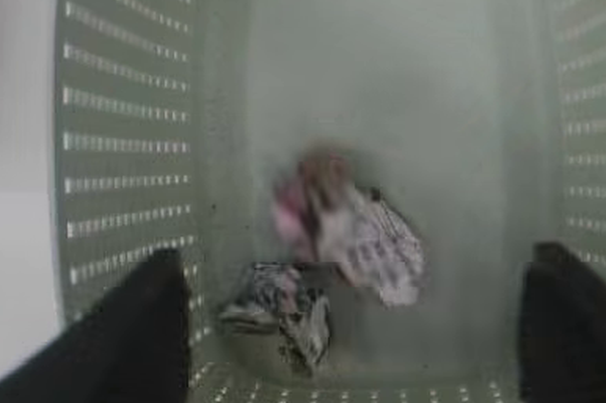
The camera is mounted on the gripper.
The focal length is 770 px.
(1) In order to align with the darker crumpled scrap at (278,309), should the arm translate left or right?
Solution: Left.
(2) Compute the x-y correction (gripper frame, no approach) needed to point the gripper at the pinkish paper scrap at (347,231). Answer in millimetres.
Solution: Right 1 millimeter, down 75 millimeters.
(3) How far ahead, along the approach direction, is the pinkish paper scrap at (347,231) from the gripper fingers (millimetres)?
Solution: 124 millimeters.
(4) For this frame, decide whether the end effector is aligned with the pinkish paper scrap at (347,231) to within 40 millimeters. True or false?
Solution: False.
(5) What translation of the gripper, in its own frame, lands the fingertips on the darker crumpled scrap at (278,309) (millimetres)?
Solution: Left 22 millimeters, down 94 millimeters, forward 106 millimeters.
